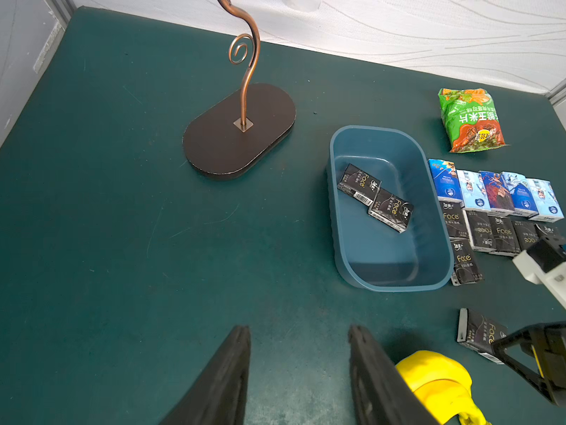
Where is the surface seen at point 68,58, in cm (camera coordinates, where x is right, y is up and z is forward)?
(-37.4, 25.4, 44.3)

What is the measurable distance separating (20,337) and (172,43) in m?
0.49

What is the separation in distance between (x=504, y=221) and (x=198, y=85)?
59.4 centimetres

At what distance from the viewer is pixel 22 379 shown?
27.8cm

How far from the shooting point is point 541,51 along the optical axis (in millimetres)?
486

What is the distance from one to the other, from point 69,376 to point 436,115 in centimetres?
70.9

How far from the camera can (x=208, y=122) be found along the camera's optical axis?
40.2cm

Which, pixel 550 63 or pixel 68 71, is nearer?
pixel 68 71

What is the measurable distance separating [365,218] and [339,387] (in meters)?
0.22

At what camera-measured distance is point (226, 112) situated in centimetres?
41.3

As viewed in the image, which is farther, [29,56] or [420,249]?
[29,56]

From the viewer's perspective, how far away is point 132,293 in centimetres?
31.6

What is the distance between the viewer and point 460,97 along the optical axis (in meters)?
0.45

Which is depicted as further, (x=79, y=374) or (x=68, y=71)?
(x=68, y=71)

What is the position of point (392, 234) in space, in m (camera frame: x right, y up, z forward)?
(0.180, -0.033, 0.376)

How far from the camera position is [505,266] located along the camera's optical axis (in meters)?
0.38

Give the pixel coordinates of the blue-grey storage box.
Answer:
(387, 287)

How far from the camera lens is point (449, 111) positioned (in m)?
0.46
